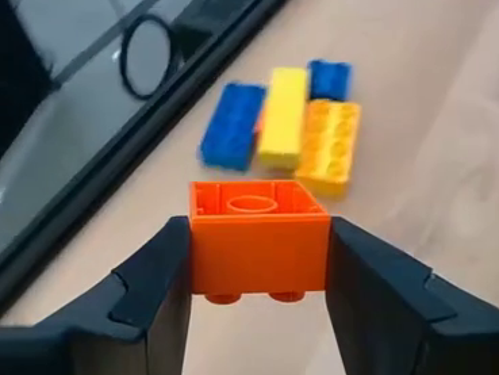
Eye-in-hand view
Q: How wide does the hand have to open to take the yellow block at 279,149?
A: 2.5 centimetres
Q: Is it the yellow block at 279,149 or the small orange block at 260,221 that's farther from the camera?
Options: the small orange block | the yellow block
A: the yellow block
Q: How far is the yellow block at 279,149 from the small orange block at 260,221?
Options: 16.2 centimetres | 8.7 centimetres | 30.2 centimetres
A: 16.2 centimetres
